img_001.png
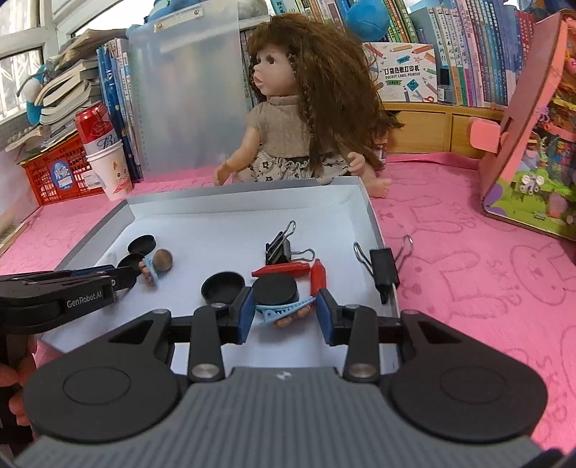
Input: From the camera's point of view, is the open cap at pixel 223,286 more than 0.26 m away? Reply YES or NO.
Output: NO.
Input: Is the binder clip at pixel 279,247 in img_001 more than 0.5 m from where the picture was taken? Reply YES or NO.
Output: NO.
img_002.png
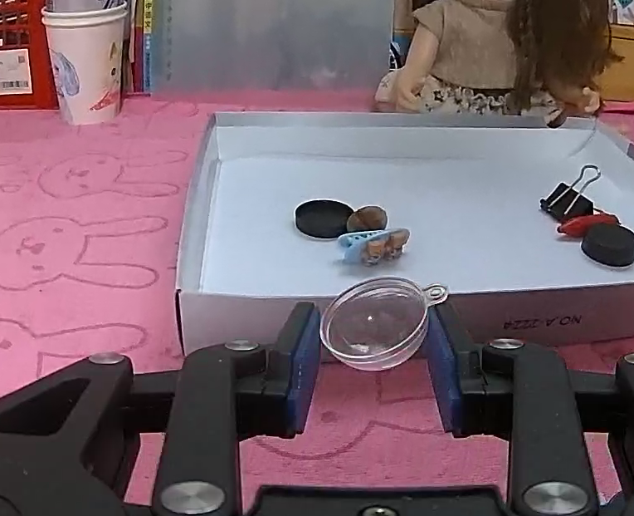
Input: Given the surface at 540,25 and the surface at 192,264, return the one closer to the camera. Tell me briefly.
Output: Looks like the surface at 192,264.
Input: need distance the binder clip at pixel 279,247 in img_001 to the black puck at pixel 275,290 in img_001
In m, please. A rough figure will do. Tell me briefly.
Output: Straight line: 0.06 m.
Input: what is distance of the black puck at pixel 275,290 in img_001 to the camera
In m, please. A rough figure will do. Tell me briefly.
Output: I'd say 0.16 m.
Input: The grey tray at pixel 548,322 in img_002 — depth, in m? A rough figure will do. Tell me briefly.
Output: 0.26 m.
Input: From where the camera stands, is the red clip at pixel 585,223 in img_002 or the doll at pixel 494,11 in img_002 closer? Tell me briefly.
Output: Pretty sure it's the red clip.
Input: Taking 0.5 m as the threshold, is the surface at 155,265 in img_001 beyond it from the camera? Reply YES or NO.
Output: NO.
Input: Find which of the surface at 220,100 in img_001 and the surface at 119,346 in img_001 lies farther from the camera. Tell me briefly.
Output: The surface at 220,100 in img_001, I'd say.
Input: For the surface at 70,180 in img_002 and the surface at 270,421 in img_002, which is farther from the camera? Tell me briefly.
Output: the surface at 70,180 in img_002
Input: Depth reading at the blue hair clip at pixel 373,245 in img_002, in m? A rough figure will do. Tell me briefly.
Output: The depth is 0.32 m.
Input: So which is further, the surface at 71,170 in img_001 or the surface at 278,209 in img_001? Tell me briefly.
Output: The surface at 71,170 in img_001 sits farther back.
